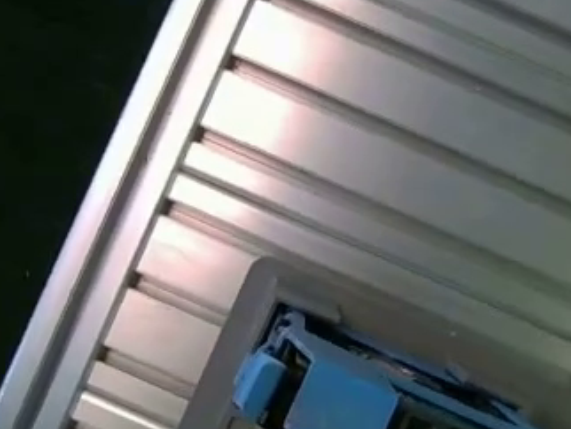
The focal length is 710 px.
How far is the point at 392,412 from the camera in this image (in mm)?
191

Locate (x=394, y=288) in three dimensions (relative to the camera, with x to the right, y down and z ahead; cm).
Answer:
(5.4, 3.7, 34.8)

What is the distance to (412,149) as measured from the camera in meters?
0.351

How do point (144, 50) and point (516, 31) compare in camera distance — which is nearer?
point (516, 31)

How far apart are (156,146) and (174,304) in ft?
0.261

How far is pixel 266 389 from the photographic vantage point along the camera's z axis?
0.625 ft

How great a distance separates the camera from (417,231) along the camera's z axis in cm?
35.0

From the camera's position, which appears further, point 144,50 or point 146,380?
point 144,50

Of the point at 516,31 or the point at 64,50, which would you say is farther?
the point at 64,50

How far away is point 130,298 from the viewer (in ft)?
1.156

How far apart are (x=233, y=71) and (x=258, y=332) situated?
5.24 inches

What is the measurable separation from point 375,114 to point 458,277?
9.2 centimetres

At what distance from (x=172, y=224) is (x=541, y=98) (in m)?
0.196

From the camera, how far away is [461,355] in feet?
1.129

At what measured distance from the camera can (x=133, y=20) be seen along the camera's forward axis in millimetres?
1195

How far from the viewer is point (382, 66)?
1.157ft

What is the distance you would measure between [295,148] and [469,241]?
9.9 cm

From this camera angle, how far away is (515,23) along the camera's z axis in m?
0.350

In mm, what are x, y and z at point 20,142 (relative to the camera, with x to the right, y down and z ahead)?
(-442, -120, 1192)

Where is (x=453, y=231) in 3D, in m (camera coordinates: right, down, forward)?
(0.084, 0.008, 0.348)

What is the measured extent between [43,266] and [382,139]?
0.953 m
